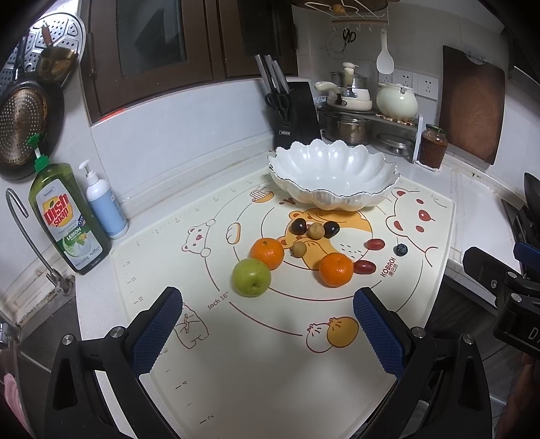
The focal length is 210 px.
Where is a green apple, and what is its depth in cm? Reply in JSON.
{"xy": [252, 276], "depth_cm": 23.9}
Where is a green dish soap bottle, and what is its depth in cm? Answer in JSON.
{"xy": [88, 238], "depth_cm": 29.3}
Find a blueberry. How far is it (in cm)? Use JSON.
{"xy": [400, 249], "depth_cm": 27.8}
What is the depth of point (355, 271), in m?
0.267
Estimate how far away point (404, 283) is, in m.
0.243
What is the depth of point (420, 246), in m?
0.291
